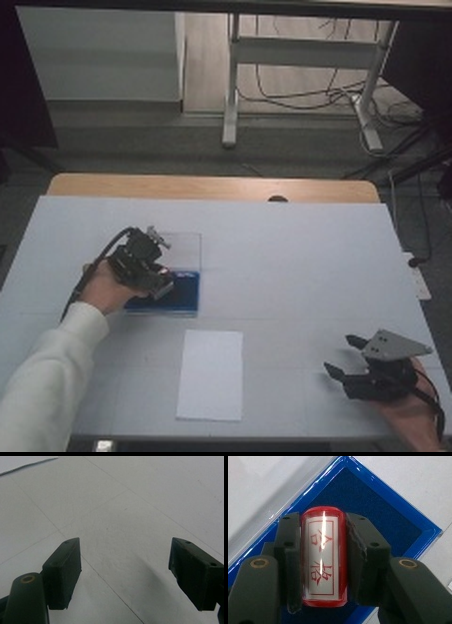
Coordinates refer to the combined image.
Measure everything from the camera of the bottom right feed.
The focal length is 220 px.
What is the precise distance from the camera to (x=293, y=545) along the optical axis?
0.084m

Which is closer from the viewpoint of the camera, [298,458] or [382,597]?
[382,597]

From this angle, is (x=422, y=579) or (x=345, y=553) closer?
(x=422, y=579)

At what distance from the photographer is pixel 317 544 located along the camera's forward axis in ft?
0.333

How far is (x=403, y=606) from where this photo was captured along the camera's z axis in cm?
6.9

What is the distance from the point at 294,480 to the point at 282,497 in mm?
16

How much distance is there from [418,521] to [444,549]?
0.033m

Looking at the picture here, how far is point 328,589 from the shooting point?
99 millimetres

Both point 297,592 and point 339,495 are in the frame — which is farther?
point 339,495

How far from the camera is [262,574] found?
70 mm

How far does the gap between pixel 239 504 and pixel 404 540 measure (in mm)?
116

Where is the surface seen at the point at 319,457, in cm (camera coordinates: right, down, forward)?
(-1.6, -6.2, 16.4)

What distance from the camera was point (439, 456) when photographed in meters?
0.176

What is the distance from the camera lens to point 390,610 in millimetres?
82

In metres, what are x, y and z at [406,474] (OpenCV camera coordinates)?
(0.048, -0.048, 0.170)

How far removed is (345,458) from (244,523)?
82mm

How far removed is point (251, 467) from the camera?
156 millimetres
